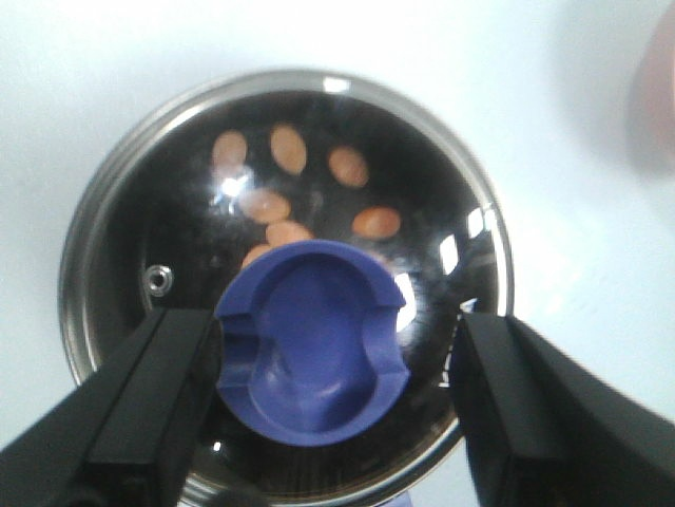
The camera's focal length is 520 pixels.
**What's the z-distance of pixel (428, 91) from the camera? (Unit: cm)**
29cm

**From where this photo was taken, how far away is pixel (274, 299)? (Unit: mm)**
153mm

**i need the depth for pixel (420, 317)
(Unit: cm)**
26cm

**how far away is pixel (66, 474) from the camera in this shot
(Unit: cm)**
7cm

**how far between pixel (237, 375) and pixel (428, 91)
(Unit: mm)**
198mm

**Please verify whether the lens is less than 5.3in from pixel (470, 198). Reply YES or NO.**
NO

